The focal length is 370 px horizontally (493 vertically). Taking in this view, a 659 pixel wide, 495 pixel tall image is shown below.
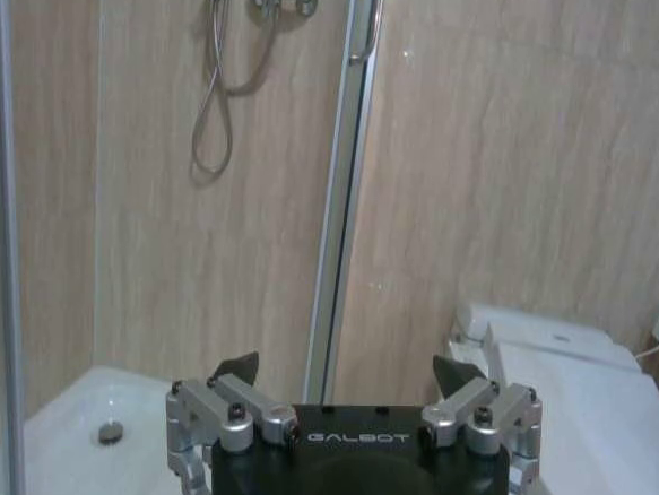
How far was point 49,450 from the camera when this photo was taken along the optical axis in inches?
42.23

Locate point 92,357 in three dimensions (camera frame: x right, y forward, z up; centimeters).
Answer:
(-85.2, 132.3, -29.6)

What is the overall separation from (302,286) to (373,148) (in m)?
0.417

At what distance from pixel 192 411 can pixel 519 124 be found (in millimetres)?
1248

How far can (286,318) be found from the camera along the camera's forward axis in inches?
50.24

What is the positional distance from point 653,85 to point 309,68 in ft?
3.473

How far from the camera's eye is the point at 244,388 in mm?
158

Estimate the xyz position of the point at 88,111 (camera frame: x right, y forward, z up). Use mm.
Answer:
(-768, 1168, 327)

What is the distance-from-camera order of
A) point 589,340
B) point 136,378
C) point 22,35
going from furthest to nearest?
point 136,378, point 589,340, point 22,35

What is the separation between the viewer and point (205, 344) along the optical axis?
1.304 metres

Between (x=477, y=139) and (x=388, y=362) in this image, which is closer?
(x=477, y=139)

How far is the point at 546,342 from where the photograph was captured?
0.970 metres

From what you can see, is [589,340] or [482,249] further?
[482,249]

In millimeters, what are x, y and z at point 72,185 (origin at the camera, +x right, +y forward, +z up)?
(-801, 1145, 145)

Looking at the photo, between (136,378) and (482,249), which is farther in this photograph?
(136,378)

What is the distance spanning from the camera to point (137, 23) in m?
1.159

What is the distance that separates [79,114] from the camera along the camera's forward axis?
44.60 inches

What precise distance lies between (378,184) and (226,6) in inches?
25.03

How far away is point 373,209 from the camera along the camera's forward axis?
3.990ft

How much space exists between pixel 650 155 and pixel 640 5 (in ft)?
1.117

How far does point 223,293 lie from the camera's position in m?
1.276

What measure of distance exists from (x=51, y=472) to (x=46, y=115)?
745mm

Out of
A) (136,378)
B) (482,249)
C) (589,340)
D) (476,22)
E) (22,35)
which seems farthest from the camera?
(136,378)
